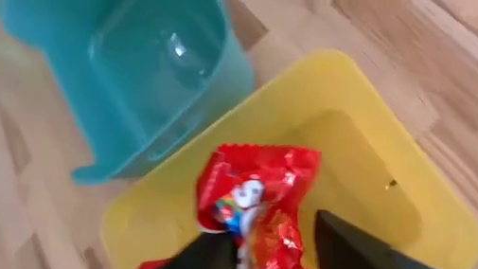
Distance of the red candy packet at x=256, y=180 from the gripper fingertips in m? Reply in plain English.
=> 0.020 metres away.
